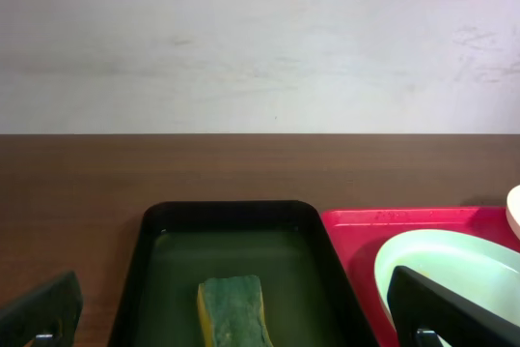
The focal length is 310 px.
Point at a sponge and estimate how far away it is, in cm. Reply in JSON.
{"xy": [231, 304], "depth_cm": 25.3}
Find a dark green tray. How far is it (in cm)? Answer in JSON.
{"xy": [207, 240], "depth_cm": 35.4}
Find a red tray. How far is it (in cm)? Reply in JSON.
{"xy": [359, 228], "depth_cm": 38.4}
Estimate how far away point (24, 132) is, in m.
0.593
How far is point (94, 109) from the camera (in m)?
0.582
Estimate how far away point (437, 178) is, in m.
0.505
